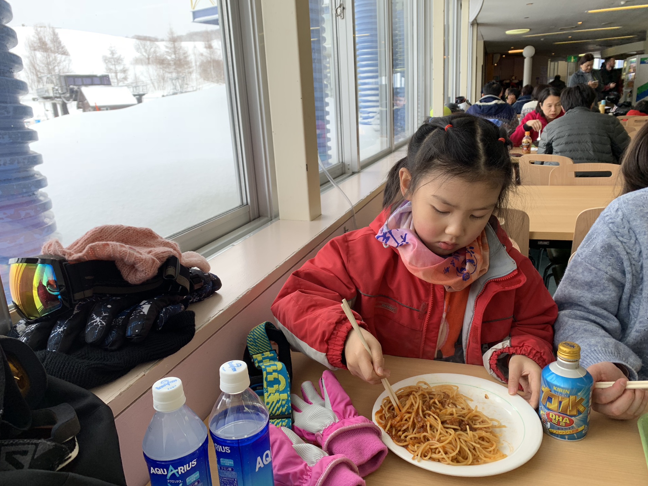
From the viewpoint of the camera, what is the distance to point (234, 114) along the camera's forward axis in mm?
1841

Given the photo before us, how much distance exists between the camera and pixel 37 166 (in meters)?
1.04

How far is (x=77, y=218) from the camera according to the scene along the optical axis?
46.1 inches

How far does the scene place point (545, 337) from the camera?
3.70 feet

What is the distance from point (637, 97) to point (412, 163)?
1500cm

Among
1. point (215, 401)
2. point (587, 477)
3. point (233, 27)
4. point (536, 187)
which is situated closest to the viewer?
point (587, 477)

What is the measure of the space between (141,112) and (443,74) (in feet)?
19.0

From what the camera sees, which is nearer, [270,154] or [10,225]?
[10,225]

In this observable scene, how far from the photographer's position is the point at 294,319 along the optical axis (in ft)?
3.49

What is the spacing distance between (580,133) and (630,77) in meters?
12.7

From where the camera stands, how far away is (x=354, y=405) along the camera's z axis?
0.97m

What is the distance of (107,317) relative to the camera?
2.69 feet

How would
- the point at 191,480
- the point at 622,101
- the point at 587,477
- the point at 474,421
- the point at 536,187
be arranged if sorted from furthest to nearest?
the point at 622,101
the point at 536,187
the point at 474,421
the point at 587,477
the point at 191,480

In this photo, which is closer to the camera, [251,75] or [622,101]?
[251,75]

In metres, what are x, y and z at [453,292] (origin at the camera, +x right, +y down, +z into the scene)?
(0.35, 0.13, 1.24)

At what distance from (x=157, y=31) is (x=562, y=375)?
142 centimetres

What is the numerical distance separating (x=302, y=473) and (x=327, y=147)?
2436mm

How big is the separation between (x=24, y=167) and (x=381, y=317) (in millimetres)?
936

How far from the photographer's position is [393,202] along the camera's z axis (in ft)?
4.42

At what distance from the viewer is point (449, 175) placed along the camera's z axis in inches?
42.9

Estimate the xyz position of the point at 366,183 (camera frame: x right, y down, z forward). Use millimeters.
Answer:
(257, -355, 2766)

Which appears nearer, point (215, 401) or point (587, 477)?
point (587, 477)

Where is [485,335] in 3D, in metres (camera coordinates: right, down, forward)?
(0.42, 0.24, 1.21)
